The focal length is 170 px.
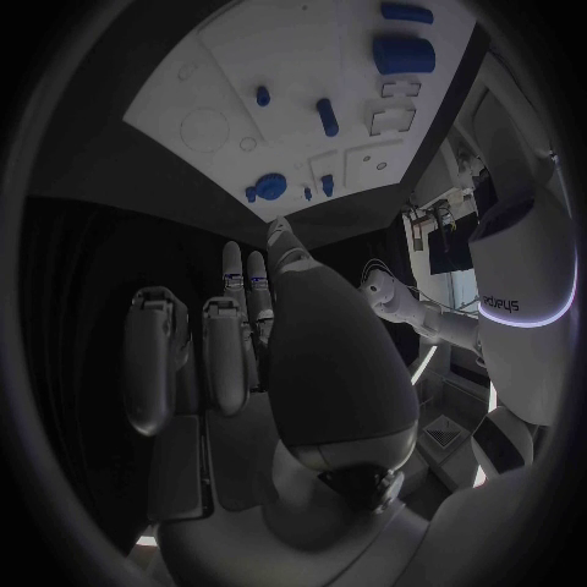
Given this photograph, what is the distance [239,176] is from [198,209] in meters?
0.119

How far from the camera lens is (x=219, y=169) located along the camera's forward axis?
218 millimetres

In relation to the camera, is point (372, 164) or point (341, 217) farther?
point (341, 217)

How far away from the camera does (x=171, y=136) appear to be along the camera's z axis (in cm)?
13.3

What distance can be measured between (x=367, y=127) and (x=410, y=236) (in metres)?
3.062

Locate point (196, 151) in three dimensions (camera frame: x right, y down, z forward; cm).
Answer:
(-12.7, -15.5, 17.0)

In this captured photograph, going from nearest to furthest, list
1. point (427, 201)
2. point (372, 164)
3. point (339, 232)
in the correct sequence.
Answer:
point (372, 164), point (339, 232), point (427, 201)

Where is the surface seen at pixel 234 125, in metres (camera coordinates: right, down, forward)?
(-0.068, -0.166, 0.155)

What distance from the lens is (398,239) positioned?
4.868 feet

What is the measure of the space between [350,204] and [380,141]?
0.742ft

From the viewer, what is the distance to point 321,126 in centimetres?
17.9

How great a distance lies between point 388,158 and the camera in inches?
9.60

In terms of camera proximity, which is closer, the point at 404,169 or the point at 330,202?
the point at 404,169

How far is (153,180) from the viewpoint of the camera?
180 millimetres

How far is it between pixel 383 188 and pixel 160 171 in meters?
0.490

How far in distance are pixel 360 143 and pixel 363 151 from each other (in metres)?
0.013

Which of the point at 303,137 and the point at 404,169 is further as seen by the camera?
the point at 404,169

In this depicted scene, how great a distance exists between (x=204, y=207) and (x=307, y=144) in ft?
0.742

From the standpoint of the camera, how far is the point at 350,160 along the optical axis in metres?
0.249

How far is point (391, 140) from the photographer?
20.3cm

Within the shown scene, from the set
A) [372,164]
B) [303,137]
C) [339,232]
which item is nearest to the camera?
[303,137]

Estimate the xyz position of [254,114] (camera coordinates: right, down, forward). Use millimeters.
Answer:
(-40, -168, 146)

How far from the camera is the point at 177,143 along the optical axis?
0.147m
